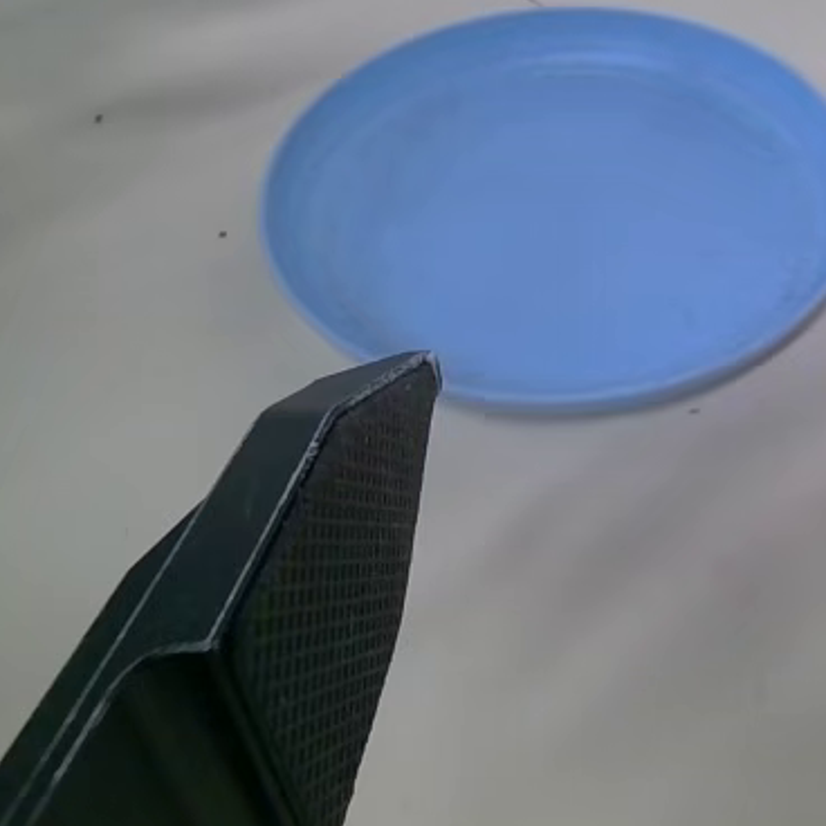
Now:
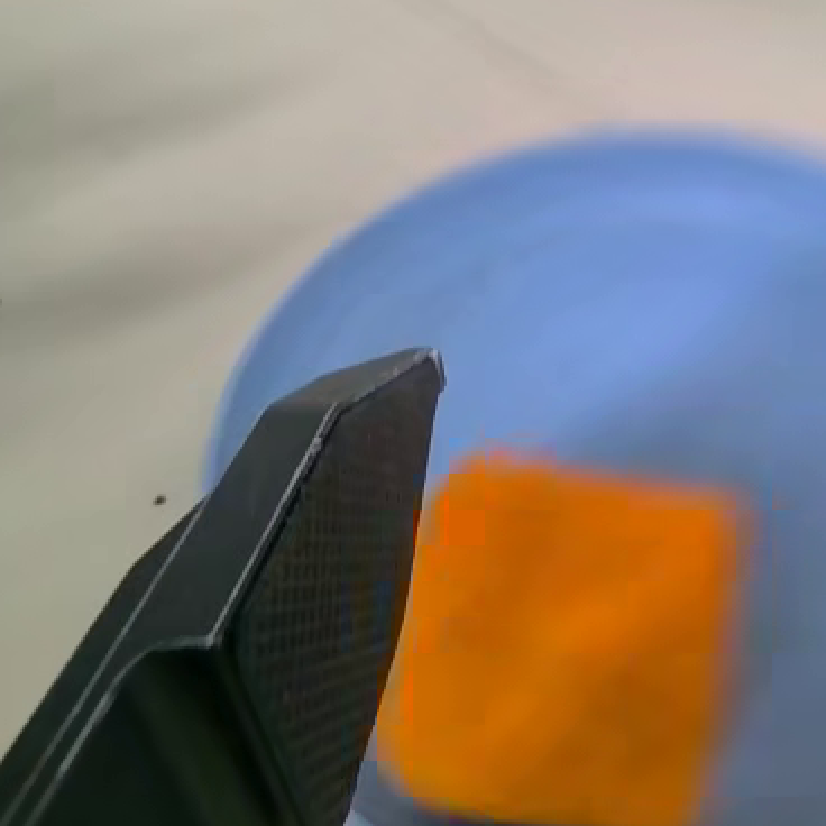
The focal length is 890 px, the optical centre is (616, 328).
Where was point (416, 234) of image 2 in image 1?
[393, 67]
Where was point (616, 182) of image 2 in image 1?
[541, 42]
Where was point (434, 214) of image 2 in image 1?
[406, 54]
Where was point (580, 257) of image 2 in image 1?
[512, 92]
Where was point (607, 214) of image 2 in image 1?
[534, 65]
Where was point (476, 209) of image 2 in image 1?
[438, 55]
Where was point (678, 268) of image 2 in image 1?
[582, 101]
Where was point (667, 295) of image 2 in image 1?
[571, 117]
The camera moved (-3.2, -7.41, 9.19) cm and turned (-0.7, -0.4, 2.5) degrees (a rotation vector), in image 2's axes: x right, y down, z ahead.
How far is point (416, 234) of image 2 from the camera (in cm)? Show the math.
Match in image 1: (393, 67)
Lens distortion: small
Without the rotation = (393, 67) rotated by (0.7, 0.4, -2.5) degrees = (387, 66)
Parallax in y = 66 − 234 = -168 px
Pixels from centre = 66 − 328 = -262 px
Depth = (focal length × move down − pixels from centre × move ahead) / parallax = (890 × (-7.41) − (-262) × 9.19) / (-168) = (-6594.9 − (-2407.78)) / (-168) = -4187.12 / (-168) = 24.9 cm
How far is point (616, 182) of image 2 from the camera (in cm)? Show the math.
Match in image 1: (541, 42)
Lens distortion: small
Without the rotation = (541, 42) rotated by (0.7, 0.4, -2.5) degrees = (534, 34)
Parallax in y = 34 − 182 = -148 px
Pixels from centre = 34 − 328 = -294 px
Depth = (focal length × move down − pixels from centre × move ahead) / parallax = (890 × (-7.41) − (-294) × 9.19) / (-148) = (-6594.9 − (-2701.86)) / (-148) = -3893.04 / (-148) = 26.3 cm
